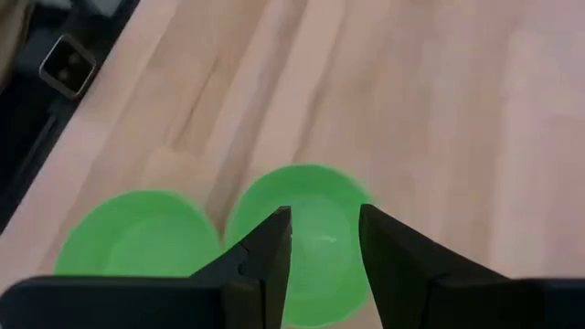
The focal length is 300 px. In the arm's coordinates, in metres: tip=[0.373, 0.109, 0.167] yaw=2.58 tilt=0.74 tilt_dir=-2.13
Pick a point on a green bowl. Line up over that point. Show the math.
Green bowl: at (324, 196)
Going straight down, the gripper lands at: (308, 253)
Gap right in the image ≈ 0.015 m
Gap up in the image ≈ 0.048 m
Image right, in the arm's axes = (cos(yaw), sin(yaw)) = (cos(2.58), sin(2.58)) = (-0.846, 0.533)
Image up, in the arm's axes = (-sin(yaw), cos(yaw)) = (-0.533, -0.846)
Move = gap right × image right + gap up × image up = 0.015 × (-0.846, 0.533) + 0.048 × (-0.533, -0.846) = (-0.038, -0.033) m
Goal = tip + move = (0.373, 0.109) + (-0.038, -0.033) = (0.335, 0.076) m
Length of the move = √((-0.038)² + (-0.033)²) = 0.050 m
Lined up to begin with (within 0.02 m)? 0.050 ≥ 0.02, so no
